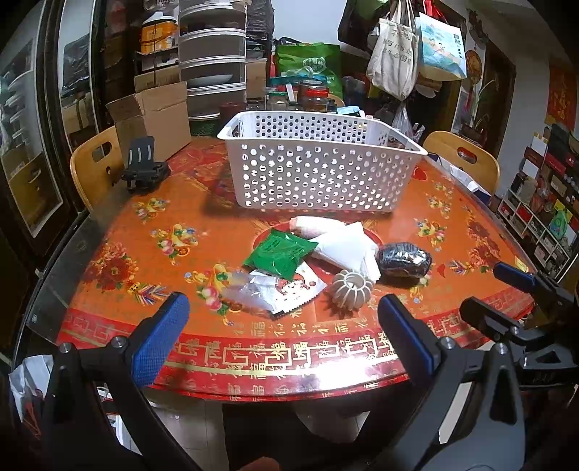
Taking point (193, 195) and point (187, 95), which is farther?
point (187, 95)

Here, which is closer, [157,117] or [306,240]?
[306,240]

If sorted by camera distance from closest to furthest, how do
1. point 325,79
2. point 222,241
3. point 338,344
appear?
point 338,344 → point 222,241 → point 325,79

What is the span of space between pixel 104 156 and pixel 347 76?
1419 mm

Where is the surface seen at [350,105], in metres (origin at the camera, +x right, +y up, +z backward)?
(0.423, 0.788, -1.208)

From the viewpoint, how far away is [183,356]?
0.17 meters

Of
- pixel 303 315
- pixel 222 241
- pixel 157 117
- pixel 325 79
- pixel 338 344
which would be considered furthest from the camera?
pixel 325 79

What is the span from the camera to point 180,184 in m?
0.42

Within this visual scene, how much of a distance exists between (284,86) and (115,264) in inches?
47.81

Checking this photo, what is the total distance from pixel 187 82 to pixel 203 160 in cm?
35.9

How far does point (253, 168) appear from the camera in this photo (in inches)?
11.39

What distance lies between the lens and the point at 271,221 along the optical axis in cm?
33.7

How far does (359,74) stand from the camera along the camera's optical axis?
1.13 metres

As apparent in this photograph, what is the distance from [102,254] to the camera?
264mm

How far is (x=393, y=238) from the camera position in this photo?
1.029 ft

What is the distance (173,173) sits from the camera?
18.26 inches

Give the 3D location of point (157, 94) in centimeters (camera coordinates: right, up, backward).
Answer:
(-30.7, 32.9, -40.6)

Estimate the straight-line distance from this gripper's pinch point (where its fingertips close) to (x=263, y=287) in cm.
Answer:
10.7

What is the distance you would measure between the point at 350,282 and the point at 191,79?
0.77m

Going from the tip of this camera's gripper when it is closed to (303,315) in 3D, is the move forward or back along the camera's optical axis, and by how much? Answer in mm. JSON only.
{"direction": "forward", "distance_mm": 90}

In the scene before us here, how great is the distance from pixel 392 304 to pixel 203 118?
30.11 inches

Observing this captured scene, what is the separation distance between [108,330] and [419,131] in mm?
1369

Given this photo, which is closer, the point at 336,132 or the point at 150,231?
the point at 150,231

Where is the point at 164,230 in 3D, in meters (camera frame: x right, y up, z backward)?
(-0.184, -0.001, -0.313)

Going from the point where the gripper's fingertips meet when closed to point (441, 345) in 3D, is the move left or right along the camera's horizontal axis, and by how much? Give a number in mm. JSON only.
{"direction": "right", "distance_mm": 61}

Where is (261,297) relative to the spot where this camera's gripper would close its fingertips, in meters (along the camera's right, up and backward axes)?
(-0.022, -0.035, -0.095)

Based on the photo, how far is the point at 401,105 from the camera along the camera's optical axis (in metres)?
0.90
